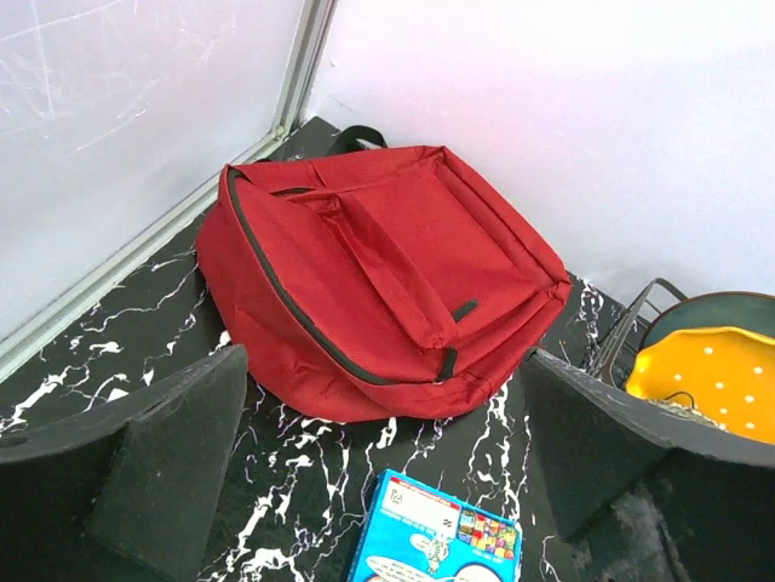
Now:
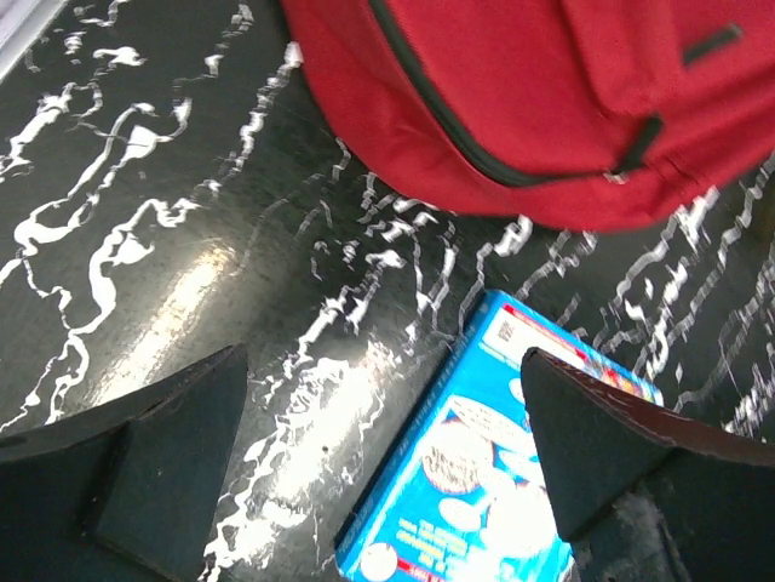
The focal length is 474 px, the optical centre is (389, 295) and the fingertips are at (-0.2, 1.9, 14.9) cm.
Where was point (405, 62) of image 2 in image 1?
[300, 318]
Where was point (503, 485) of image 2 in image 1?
out of view
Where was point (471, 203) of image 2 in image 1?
[353, 413]
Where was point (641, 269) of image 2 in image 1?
[478, 446]
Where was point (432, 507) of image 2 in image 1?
out of view
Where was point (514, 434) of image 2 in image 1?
[423, 581]
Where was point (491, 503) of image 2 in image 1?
out of view
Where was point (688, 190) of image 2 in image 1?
[485, 387]
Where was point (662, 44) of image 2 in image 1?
[440, 311]
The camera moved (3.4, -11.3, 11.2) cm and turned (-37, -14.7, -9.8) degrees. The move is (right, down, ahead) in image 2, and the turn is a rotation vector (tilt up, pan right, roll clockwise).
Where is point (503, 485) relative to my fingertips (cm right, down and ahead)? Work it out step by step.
Match in image 1: out of view, so can't triangulate
Estimated depth ≈ 29.4 cm
Right of the camera = (x − centre x) × depth / focal length = (503 − 389) × 29.4 / 474 = 7.1 cm
Down from the camera = (y − centre y) × depth / focal length = (485 − 295) × 29.4 / 474 = 11.8 cm
From the fingertips = (right, down, depth) − fingertips = (7.1, 11.8, 29.4) − (-0.2, 1.9, 14.9) = (7.3, 9.9, 14.5) cm
Would the fingertips close on that exact spot? no
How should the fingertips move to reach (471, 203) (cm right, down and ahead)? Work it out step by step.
Match in image 1: (353, 413)
Lens distortion: small
With the camera's turn undone = (353, 413) rotated by (37, 14.7, 9.8) degrees = (489, 96)
Parallax in y = 96 − 203 = -107 px
Pixels from centre = 96 − 295 = -199 px
Depth = (focal length × move down − pixels from centre × move ahead) / parallax = (474 × (-11.3) − (-199) × 11.2) / (-107) = (-5356.2 − (-2228.8)) / (-107) = -3127.4 / (-107) = 29.2 cm
Right of the camera = (x − centre x) × depth / focal length = (471 − 389) × 29.2 / 474 = 5.1 cm
Down from the camera = (y − centre y) × depth / focal length = (203 − 295) × 29.2 / 474 = -5.7 cm
From the fingertips = (right, down, depth) − fingertips = (5.1, -5.7, 29.2) − (-0.2, 1.9, 14.9) = (5.3, -7.6, 14.3) cm
Would the fingertips close on that exact spot? no
